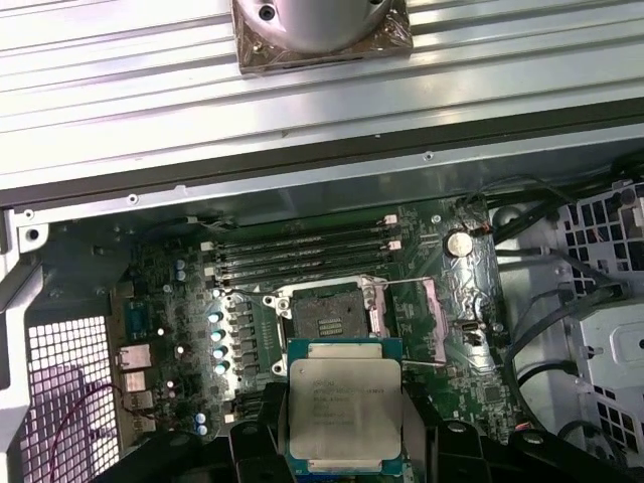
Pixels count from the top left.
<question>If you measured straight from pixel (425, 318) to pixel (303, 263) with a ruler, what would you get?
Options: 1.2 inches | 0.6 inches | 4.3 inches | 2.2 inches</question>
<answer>4.3 inches</answer>
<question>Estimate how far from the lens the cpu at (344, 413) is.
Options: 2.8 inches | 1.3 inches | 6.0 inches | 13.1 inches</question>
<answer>6.0 inches</answer>
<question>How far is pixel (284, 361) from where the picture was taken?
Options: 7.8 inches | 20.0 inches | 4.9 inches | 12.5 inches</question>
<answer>12.5 inches</answer>
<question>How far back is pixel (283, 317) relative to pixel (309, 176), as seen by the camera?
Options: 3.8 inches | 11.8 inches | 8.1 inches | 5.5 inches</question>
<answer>5.5 inches</answer>
